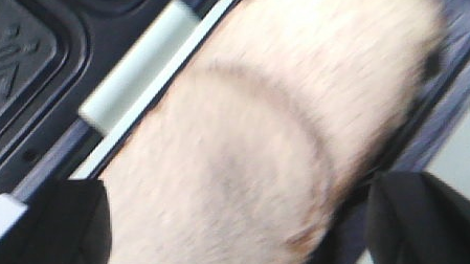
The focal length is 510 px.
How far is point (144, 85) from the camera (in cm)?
27.9
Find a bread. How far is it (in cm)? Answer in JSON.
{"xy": [282, 138], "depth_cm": 19.1}
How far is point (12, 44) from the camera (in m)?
0.243
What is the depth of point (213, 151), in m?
0.199
